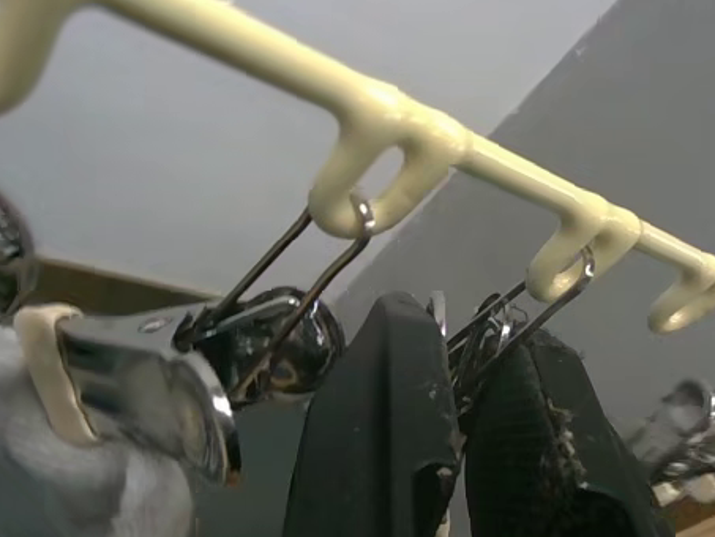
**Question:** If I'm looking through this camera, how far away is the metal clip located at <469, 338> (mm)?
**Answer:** 92 mm or so.

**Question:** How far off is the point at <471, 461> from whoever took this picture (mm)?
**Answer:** 82 mm or so.

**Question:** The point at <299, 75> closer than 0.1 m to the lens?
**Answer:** yes

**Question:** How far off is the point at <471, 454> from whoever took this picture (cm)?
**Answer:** I'd estimate 8.3 cm.

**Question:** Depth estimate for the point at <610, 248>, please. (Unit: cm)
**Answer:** Looks like 10.0 cm.

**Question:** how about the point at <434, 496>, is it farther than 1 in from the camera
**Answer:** yes

